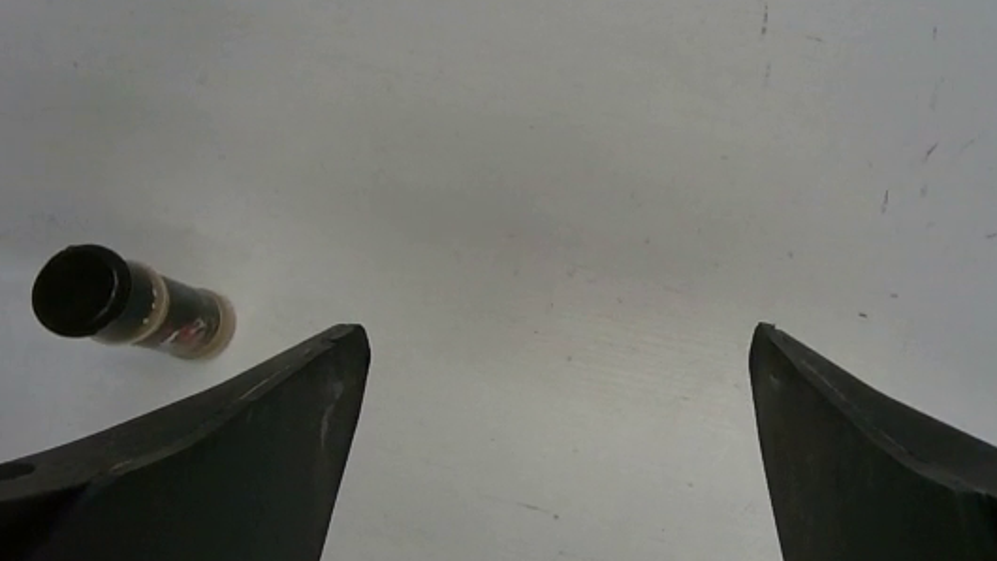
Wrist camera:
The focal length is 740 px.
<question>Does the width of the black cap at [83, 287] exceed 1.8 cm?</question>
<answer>Yes.</answer>
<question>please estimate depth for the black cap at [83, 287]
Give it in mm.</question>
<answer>310 mm.</answer>
